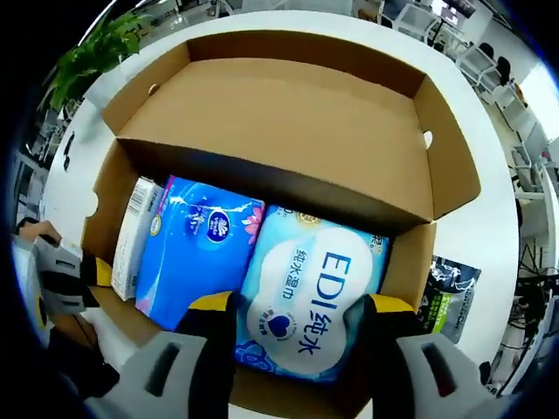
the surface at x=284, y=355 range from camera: 9.9 cm
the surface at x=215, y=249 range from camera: 11.8 cm
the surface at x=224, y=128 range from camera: 10.9 cm
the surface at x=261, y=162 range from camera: 9.9 cm
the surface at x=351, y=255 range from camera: 11.6 cm
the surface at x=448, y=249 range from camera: 17.4 cm
